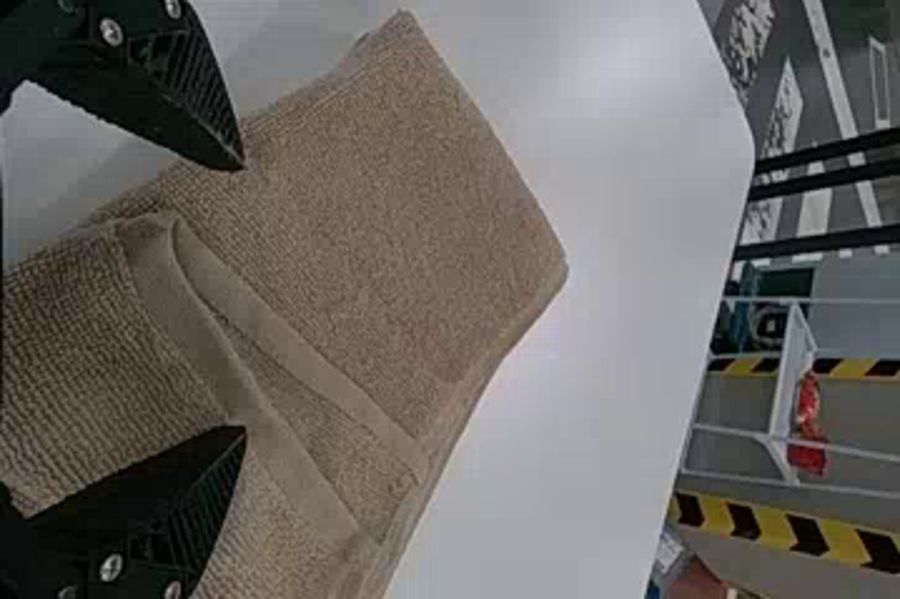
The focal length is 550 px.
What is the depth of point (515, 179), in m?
0.301
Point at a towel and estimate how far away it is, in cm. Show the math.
Position in the image: (299, 299)
Endpoints: (162, 175), (405, 543)
Size in pixels = √((405 − 162)² + (543 − 175)²) = 441 px
Actual size ≈ 18.2 cm
Depth = focal length × actual size ÷ size in pixels = 550 × 18.2 ÷ 441 = 22.7 cm
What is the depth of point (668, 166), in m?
0.513
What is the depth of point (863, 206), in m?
4.896
